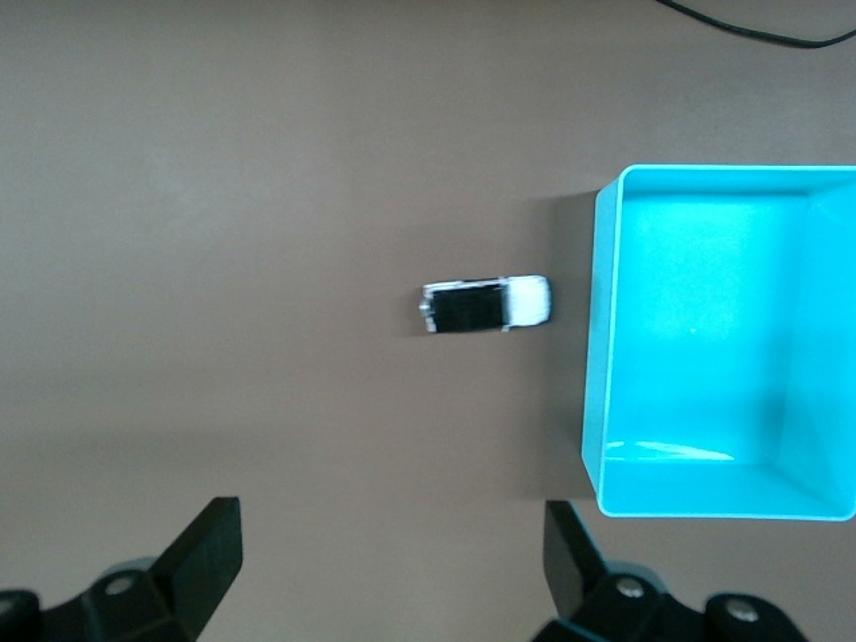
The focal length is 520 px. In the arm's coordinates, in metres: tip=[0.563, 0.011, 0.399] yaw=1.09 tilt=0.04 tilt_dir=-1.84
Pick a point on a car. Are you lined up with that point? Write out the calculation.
Car: at (503, 304)
Spot straight below the gripper: (431, 331)
Offset right in the image ≈ 0.073 m
Offset up in the image ≈ 0.033 m
Image right, in the arm's axes = (cos(yaw), sin(yaw)) = (cos(1.09), sin(1.09)) = (0.462, 0.887)
Image up, in the arm's axes = (-sin(yaw), cos(yaw)) = (-0.887, 0.462)
Move = offset right × image right + offset up × image up = 0.073 × (0.462, 0.887) + 0.033 × (-0.887, 0.462) = (0.004, 0.080) m
Target = tip + move = (0.563, 0.011) + (0.004, 0.080) = (0.567, 0.091) m
Distance to move = √(0.004² + 0.080²) = 0.080 m
Lined up (within 0.02 m)? 0.080 ≥ 0.02, so no
